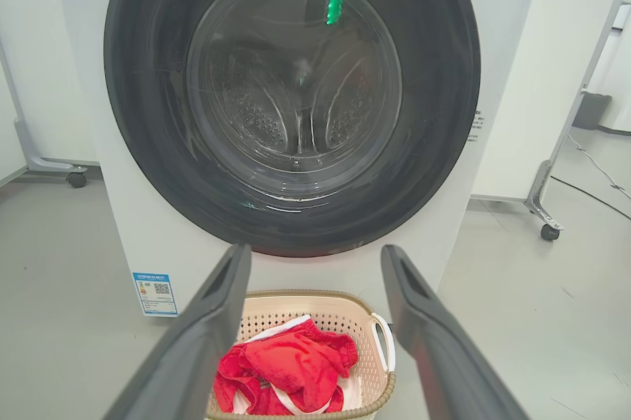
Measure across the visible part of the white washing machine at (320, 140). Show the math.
True size ≈ 53.5 cm
Endpoints: (95, 140), (485, 140)
Size in the image = 485 - 95 = 390 px
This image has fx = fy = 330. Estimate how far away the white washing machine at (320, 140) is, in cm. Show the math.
Distance = focal length × true size / size in the image = 330 × 53.5 / 390 = 45.3 cm
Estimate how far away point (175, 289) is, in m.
0.591
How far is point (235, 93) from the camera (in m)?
0.453
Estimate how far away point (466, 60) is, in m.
0.370
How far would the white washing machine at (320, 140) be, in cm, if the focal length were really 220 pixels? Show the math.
Distance = focal length × true size / size in the image = 220 × 53.5 / 390 = 30.2 cm
